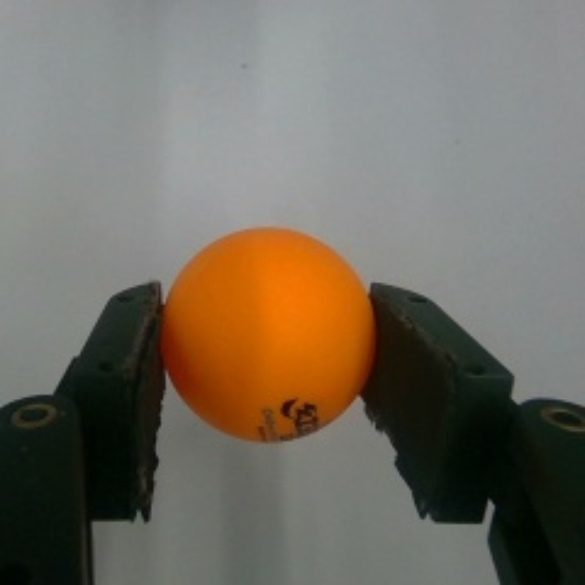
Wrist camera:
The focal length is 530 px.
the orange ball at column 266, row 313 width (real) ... 33 millimeters
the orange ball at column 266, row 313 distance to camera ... 75 millimeters
